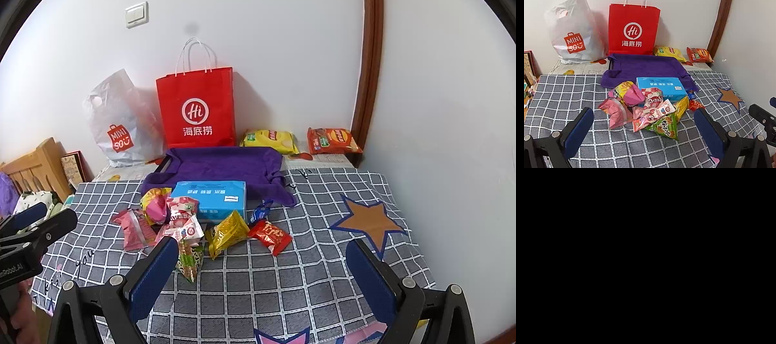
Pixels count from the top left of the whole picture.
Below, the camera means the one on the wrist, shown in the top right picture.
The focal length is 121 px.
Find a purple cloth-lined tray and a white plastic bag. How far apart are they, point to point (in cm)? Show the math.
Purple cloth-lined tray: at (644, 64), depth ≈ 58.7 cm
White plastic bag: at (574, 32), depth ≈ 42.5 cm
Offset in the image plane ≈ 32.4 cm
Depth offset = 58.7 - 42.5 = 16.2 cm
Distance = √(offset in the image plane² + depth offset²) = √(32.4² + 16.2²) = 36.2 cm
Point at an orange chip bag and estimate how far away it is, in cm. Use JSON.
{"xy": [699, 54], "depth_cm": 71.9}
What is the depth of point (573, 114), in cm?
29.9
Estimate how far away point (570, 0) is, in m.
0.321
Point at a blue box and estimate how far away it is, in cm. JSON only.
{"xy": [660, 86], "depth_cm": 37.7}
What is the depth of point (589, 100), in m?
0.356
